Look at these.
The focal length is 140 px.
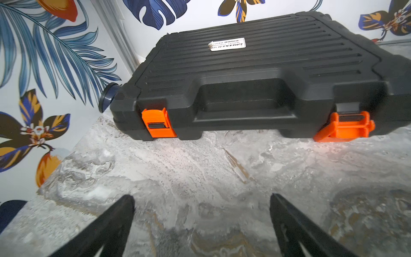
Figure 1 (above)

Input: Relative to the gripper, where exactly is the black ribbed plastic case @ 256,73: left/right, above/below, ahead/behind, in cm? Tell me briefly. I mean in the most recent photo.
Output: Travel 6.9 cm right, 5.6 cm up and 13.0 cm forward.
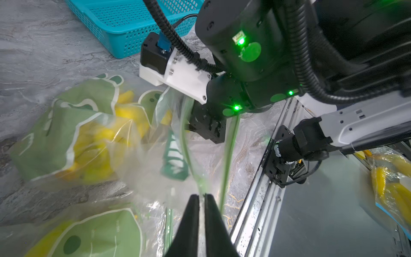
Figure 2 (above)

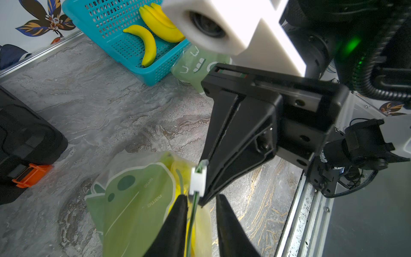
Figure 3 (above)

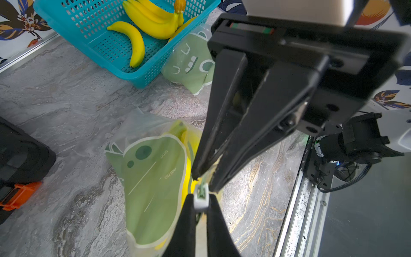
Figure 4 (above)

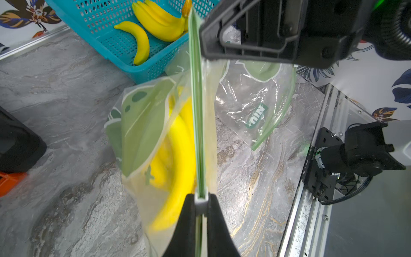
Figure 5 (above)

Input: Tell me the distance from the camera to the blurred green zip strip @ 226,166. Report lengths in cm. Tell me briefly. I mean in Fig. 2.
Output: About 35.6 cm from the camera.
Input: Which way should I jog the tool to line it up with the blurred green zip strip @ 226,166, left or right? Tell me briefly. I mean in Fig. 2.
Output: Should be right.
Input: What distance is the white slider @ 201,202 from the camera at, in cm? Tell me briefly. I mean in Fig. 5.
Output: I'd estimate 8.5 cm.
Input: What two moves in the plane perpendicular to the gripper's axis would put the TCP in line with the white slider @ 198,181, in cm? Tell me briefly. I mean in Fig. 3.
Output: Go 0.3 cm left and 1.3 cm up.
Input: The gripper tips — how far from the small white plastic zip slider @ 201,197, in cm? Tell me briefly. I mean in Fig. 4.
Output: About 1.1 cm from the small white plastic zip slider @ 201,197.
